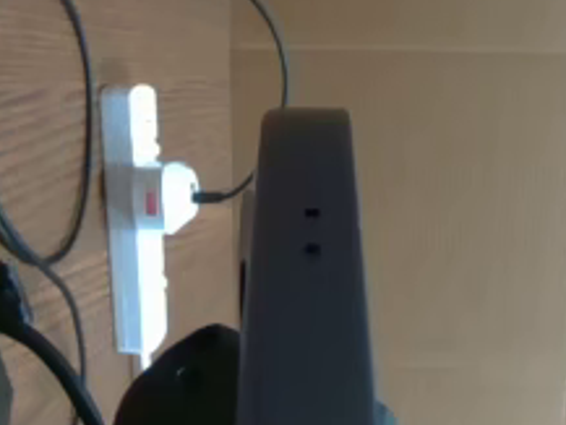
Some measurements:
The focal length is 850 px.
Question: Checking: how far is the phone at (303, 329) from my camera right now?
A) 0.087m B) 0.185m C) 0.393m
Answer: A)

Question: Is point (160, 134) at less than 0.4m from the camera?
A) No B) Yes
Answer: A)

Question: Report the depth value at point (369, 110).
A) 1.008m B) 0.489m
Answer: A)

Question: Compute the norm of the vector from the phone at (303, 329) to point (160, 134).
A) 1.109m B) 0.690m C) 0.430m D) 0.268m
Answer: B)

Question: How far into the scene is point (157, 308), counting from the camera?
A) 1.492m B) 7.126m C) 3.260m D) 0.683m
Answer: D)

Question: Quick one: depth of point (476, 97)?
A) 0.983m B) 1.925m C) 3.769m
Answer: A)

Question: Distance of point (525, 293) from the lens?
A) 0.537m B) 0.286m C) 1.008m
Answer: C)

